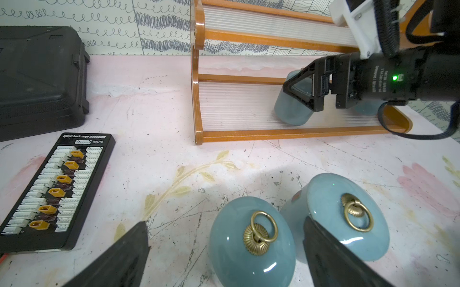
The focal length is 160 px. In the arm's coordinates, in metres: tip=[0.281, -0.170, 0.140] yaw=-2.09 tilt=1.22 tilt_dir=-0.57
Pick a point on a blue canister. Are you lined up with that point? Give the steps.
Blue canister: pixel (251, 251)
Going straight down, the gripper lands at: (218, 248)
Offset right in the picture ≈ 0.025 m
Offset up in the picture ≈ -0.003 m
Picture right, in the arm's axes = (cos(yaw), sin(yaw)) = (cos(-2.09), sin(-2.09)) = (-0.496, -0.868)
Picture up, in the arm's axes = (-sin(yaw), cos(yaw)) = (0.868, -0.496)
Move = offset right * picture right + offset up * picture up = 0.025 * (-0.496, -0.868) + (-0.003) * (0.868, -0.496) = (-0.015, -0.020) m
New position = tip + move = (0.281, -0.170) + (-0.015, -0.020) = (0.266, -0.190) m
Distance to move = sqrt((-0.015)^2 + (-0.020)^2) = 0.025 m
Lined up (within 0.02 m)? 0.025 >= 0.02, so no
